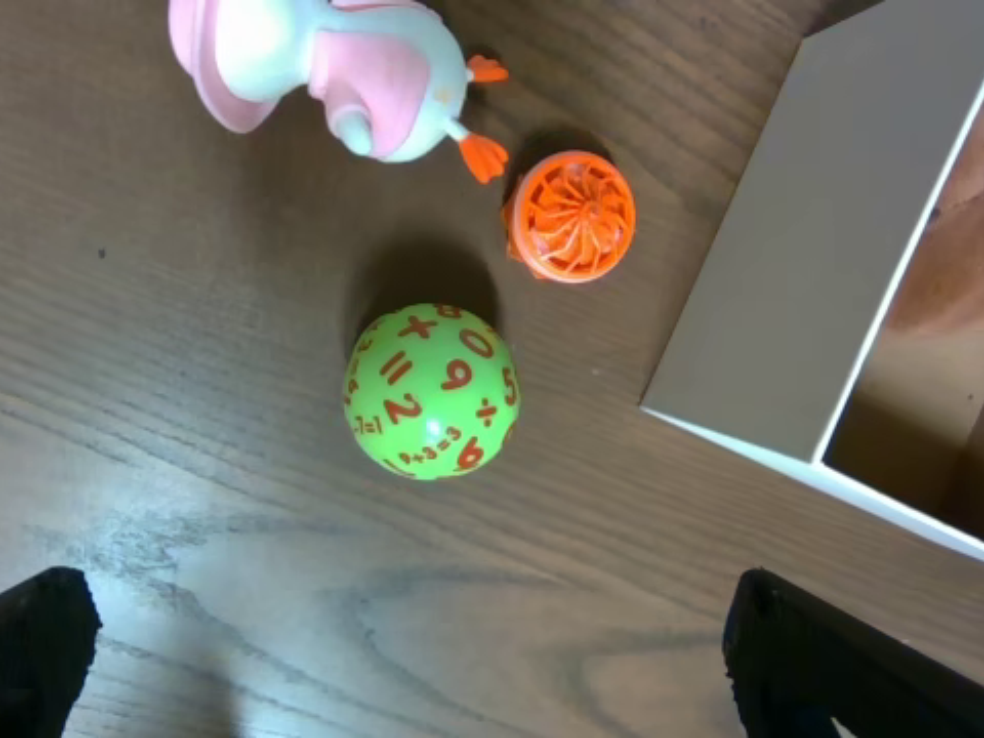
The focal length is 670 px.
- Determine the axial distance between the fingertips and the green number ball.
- 0.124 metres
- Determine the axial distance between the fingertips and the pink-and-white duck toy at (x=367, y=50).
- 0.172 metres
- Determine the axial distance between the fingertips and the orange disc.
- 0.192 metres
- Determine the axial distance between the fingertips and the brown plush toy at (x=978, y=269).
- 0.160 metres
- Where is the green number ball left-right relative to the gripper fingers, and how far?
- right by 0.012 metres
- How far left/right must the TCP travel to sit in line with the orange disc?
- right by 0.068 metres
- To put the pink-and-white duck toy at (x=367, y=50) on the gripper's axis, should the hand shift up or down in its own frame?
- up
